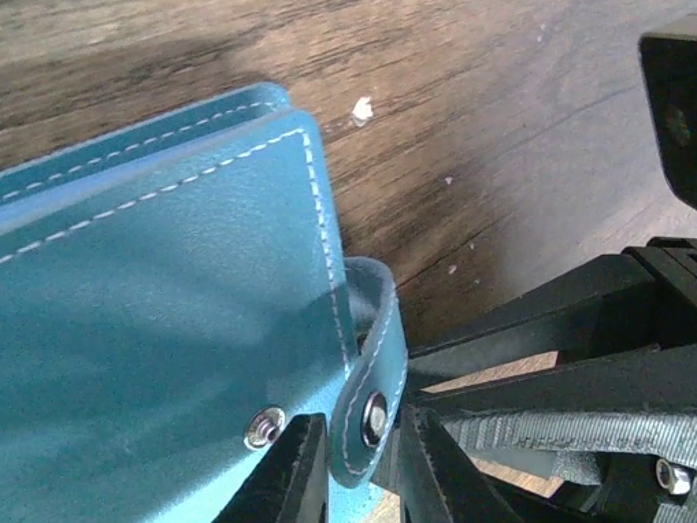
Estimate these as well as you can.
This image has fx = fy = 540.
Q: I want to know how far the point at x=406, y=92 is from the camera. Reply in plain English.
A: Looking through the camera, the point at x=406, y=92 is about 4.7 inches away.
Q: I want to know how far the point at x=252, y=143 is from the camera. Reply in plain English.
A: Looking through the camera, the point at x=252, y=143 is about 3.1 inches away.
Q: I want to know how far the point at x=28, y=286 is from the camera. Reply in plain English.
A: Looking through the camera, the point at x=28, y=286 is about 2.6 inches away.
